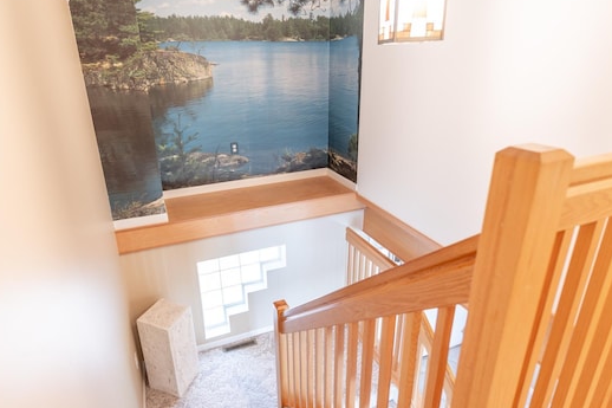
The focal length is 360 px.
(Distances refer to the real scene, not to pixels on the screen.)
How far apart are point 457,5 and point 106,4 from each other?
88.9 inches

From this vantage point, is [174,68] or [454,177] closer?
[454,177]

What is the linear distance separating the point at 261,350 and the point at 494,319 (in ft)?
12.2

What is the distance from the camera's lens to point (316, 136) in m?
4.22

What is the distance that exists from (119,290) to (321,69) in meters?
2.99

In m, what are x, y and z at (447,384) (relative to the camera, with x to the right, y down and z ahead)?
(0.68, 0.88, 1.80)

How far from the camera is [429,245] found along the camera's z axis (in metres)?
2.90

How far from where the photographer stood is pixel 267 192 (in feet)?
13.0

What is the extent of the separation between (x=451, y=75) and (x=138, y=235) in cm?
277

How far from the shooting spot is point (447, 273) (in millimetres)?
659

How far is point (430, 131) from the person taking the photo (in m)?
2.71

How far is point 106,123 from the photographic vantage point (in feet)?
8.42

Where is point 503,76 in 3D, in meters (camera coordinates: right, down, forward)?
(1.13, -0.73, 2.11)

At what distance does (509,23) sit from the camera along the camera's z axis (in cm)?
201

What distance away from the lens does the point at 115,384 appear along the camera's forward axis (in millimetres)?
1934

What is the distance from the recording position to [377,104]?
3.24m

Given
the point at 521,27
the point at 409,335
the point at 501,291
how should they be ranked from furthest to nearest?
the point at 521,27 → the point at 409,335 → the point at 501,291

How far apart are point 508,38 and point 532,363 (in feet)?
6.52

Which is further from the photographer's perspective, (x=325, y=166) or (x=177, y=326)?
(x=325, y=166)

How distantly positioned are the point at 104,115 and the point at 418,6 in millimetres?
2215

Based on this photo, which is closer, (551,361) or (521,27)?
(551,361)

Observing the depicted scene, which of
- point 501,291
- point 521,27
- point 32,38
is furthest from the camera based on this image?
point 521,27

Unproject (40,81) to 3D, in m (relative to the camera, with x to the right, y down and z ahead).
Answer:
(-0.96, -0.44, 1.24)
